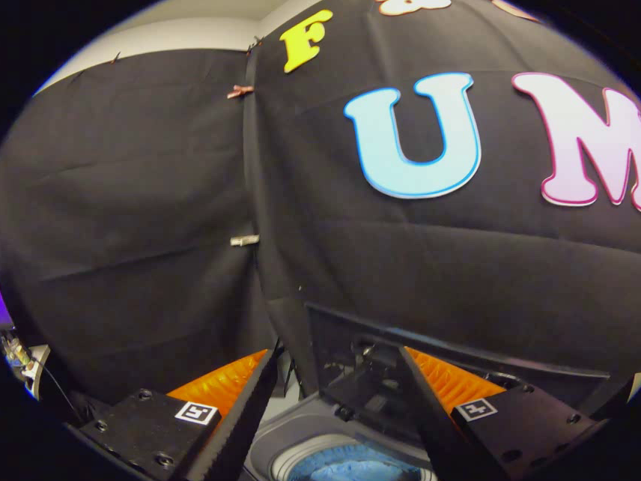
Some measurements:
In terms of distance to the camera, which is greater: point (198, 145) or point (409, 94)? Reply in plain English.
Of point (198, 145) and point (409, 94), the one sitting further away is point (198, 145).
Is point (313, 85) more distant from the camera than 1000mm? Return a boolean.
False
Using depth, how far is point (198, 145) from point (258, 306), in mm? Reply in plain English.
Between point (198, 145) and point (258, 306), the distance is 746mm.
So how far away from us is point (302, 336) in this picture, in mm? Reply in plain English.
In this image, the depth of point (302, 336) is roughly 847mm.
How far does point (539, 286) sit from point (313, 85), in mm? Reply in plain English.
The actual distance between point (313, 85) and point (539, 286) is close to 839mm.
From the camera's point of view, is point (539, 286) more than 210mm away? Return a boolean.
True
